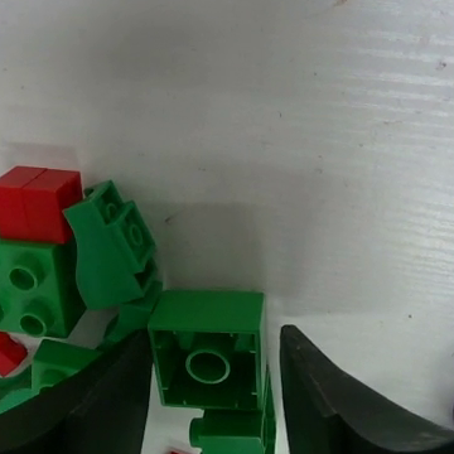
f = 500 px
Q1. How wide does the dark green plastic brick at [117, 269] measure (cm)? Tell me briefly.
A1. Just about 2.2 cm.

Q2. What is the real-world size of the dark green plastic brick at [117, 269] at its longest (cm)? Tell me briefly.
A2. Looks like 3.4 cm.

